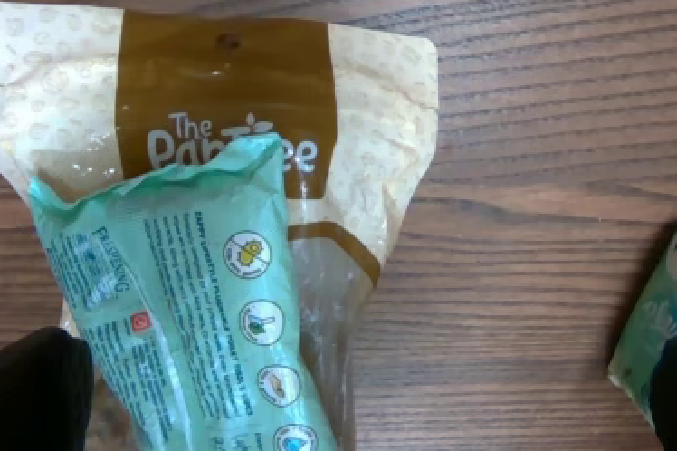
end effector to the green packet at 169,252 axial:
60 mm
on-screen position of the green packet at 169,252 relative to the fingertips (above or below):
Above
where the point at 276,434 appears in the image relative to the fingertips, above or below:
Below
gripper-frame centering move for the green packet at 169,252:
Left 52 mm, down 21 mm
